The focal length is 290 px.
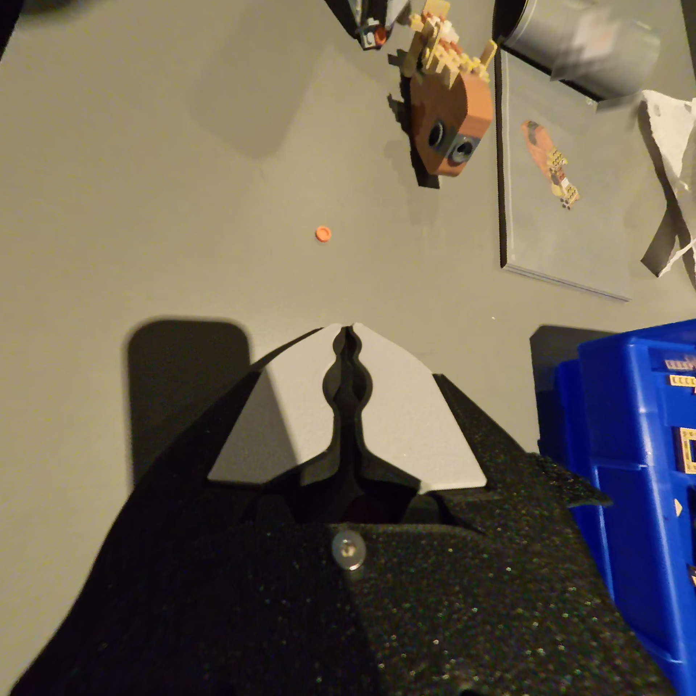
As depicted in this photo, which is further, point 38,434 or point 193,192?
point 193,192

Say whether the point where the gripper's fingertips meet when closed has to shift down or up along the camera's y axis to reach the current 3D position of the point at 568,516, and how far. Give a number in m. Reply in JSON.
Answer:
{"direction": "down", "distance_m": 0.044}

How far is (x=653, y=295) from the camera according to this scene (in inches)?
9.74

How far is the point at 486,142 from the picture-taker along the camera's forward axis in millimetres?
213

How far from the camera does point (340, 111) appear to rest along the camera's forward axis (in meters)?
0.176

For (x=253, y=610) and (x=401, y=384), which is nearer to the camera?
(x=253, y=610)

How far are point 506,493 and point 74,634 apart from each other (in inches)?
3.05

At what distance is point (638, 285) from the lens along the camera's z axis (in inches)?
9.56

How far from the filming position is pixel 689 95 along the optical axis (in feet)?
1.100

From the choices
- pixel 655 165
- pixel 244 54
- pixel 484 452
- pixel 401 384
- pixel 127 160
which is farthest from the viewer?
pixel 655 165

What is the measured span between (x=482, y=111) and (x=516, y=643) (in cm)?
19.7

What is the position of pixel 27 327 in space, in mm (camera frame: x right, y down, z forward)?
(-123, -8, 112)

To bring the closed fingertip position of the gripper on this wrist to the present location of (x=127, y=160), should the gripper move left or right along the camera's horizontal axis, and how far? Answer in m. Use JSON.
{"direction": "left", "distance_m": 0.100}

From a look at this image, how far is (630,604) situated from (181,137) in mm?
308

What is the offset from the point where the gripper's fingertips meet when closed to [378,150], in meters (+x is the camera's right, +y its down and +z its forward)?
(0.019, -0.112, 0.036)

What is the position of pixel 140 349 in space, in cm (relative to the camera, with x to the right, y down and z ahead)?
(-8.7, 0.1, 12.3)

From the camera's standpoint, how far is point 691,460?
0.709 ft

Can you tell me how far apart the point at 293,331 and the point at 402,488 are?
9.6 cm

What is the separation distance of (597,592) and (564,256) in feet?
0.754

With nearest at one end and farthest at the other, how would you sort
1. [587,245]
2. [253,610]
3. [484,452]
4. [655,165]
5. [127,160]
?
[253,610] → [484,452] → [127,160] → [587,245] → [655,165]

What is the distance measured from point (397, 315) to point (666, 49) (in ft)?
1.636

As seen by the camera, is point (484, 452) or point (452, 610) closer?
point (452, 610)

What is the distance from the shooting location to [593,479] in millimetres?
153

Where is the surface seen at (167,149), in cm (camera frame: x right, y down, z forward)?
(-8.6, -9.5, 14.0)

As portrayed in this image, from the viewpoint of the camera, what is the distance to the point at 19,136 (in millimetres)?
121

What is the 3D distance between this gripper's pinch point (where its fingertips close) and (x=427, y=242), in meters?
0.083

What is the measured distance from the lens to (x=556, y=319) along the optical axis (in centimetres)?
20.5
